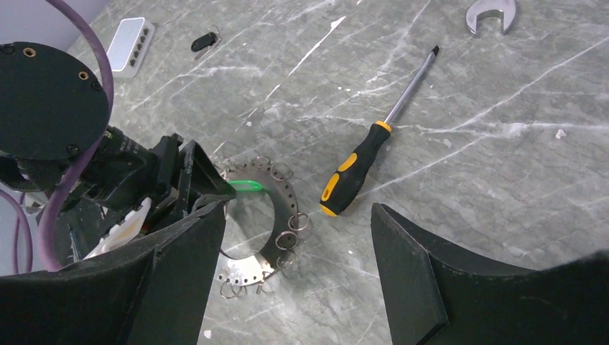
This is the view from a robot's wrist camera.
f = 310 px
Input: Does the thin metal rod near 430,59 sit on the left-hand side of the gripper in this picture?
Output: No.
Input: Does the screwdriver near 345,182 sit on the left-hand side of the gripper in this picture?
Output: No.
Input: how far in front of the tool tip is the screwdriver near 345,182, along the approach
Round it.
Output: Estimated 0.10 metres.
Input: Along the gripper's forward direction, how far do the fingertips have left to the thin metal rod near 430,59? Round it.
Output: Approx. 0.21 metres.
